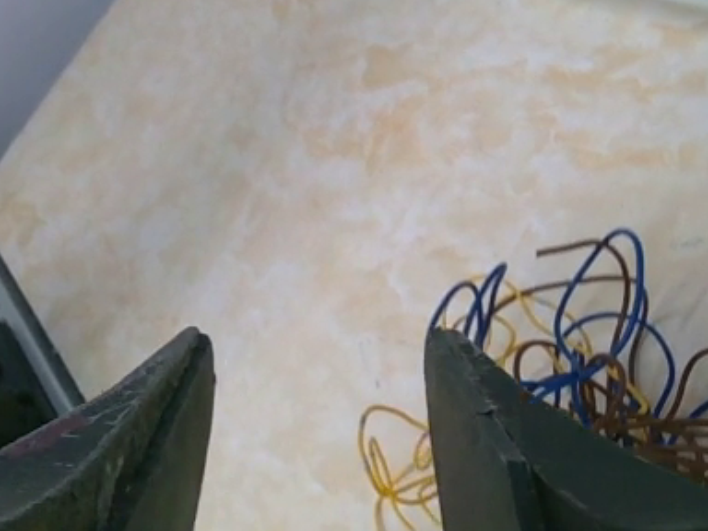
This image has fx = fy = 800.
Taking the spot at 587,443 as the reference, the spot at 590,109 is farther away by 23.3 cm.
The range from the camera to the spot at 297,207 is 40.7 cm.
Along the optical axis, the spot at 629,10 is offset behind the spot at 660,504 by 26.2 cm.
